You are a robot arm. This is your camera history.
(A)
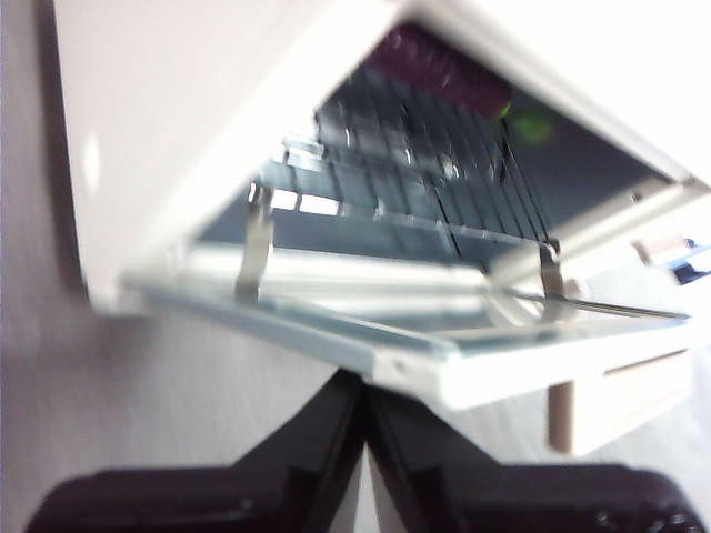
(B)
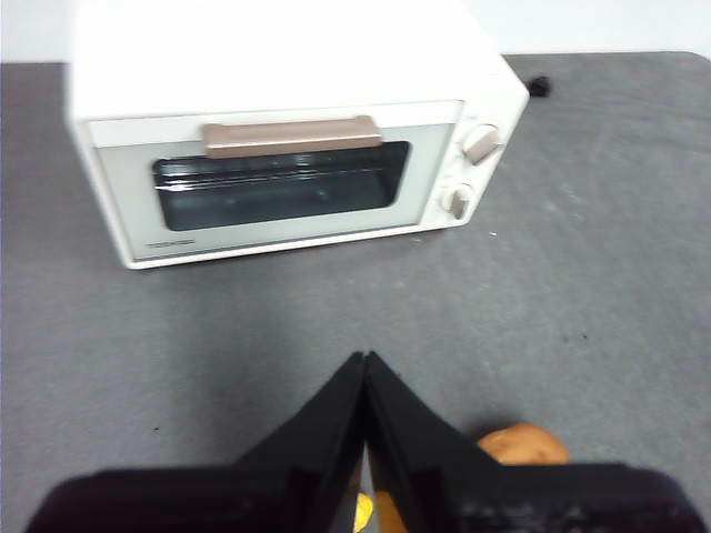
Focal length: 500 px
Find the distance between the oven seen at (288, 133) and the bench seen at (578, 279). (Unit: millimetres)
around 394 millimetres
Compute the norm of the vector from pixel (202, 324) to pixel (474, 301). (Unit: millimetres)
around 284 millimetres
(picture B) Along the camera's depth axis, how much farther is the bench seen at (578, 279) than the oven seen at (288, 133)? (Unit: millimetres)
around 219 millimetres
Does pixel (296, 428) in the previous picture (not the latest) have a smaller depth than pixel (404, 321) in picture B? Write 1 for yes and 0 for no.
1
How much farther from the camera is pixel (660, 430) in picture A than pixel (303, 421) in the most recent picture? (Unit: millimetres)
509 millimetres
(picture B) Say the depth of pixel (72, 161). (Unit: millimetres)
around 582 millimetres
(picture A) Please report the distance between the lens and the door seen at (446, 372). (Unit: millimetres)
around 98 millimetres
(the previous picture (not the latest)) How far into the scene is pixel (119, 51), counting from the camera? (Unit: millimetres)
around 169 millimetres
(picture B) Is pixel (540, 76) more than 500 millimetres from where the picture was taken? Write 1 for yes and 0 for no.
1
